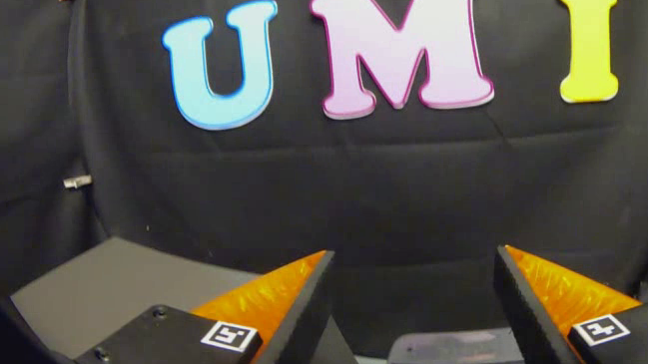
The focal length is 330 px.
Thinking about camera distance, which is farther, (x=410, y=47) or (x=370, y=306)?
(x=370, y=306)

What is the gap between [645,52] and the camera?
1.331ft

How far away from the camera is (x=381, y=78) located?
629 mm

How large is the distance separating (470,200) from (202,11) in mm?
855

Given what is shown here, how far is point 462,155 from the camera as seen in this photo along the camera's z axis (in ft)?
2.11

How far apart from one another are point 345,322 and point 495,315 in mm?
450

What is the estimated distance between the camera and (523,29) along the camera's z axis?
49.6cm

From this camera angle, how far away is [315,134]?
2.378 ft

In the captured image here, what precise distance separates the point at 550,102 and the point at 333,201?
1.815 ft

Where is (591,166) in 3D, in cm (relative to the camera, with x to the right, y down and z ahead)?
(59.3, -1.5, 55.9)

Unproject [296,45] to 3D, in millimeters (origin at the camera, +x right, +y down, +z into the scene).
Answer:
(-76, -335, 662)

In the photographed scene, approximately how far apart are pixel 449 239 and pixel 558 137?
37.4cm

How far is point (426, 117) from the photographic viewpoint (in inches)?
24.95

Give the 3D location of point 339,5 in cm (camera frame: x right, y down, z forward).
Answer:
(1.3, -41.9, 59.6)

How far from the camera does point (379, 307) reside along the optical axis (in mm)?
882

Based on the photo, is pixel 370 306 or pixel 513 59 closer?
pixel 513 59

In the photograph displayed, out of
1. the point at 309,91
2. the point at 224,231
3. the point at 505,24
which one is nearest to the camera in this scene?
the point at 505,24

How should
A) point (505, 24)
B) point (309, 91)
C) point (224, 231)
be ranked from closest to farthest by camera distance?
1. point (505, 24)
2. point (309, 91)
3. point (224, 231)

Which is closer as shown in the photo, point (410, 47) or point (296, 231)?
point (410, 47)

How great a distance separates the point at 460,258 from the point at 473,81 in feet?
1.61

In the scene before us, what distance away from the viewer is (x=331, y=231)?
2.671 ft

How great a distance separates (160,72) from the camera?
807 mm

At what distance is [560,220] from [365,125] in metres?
0.54
